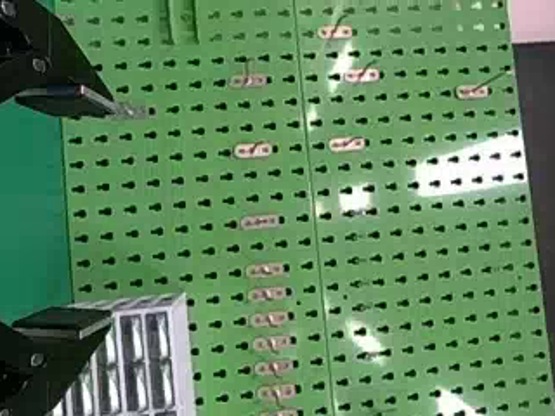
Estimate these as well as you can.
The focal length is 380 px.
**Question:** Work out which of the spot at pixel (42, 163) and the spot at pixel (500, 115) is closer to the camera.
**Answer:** The spot at pixel (42, 163).

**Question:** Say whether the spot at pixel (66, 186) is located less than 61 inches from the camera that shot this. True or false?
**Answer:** True.

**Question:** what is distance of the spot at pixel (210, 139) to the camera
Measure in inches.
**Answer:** 30.8 inches.

